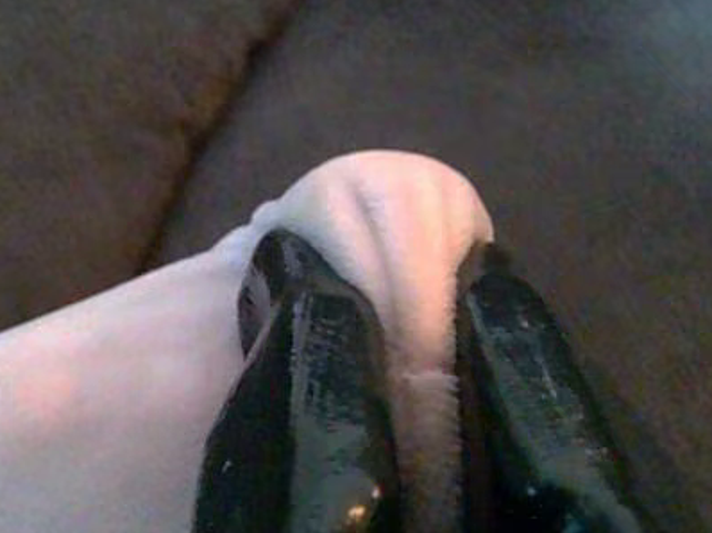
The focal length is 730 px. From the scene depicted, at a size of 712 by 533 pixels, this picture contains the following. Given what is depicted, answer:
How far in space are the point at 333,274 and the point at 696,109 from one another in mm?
226

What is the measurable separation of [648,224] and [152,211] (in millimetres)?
169

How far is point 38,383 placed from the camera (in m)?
0.11

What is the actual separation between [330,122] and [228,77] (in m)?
0.05

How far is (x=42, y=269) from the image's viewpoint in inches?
8.32

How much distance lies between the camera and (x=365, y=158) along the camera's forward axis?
9.2 centimetres

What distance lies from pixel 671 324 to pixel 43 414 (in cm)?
18.5

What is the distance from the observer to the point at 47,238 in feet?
0.70

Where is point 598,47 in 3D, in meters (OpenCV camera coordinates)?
(0.094, -0.086, 0.285)

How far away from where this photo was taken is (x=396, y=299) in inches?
2.96

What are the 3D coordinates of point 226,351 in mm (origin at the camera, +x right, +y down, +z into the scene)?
(-19, 12, 104)

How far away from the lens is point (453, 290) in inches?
3.05

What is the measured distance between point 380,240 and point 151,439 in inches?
1.75

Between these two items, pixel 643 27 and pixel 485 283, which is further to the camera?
pixel 643 27

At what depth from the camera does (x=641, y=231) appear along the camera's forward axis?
0.24m

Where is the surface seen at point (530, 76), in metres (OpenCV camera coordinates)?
(0.066, -0.073, 0.280)

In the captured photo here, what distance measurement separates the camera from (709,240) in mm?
234

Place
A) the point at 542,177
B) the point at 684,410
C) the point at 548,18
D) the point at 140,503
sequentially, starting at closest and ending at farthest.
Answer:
the point at 140,503
the point at 684,410
the point at 542,177
the point at 548,18

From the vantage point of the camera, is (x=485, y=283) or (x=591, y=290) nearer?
(x=485, y=283)

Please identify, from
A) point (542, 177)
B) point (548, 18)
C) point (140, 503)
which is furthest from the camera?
point (548, 18)

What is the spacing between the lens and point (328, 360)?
0.06 m

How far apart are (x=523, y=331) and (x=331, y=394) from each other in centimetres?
2.0

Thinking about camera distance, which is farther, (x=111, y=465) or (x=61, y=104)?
(x=61, y=104)
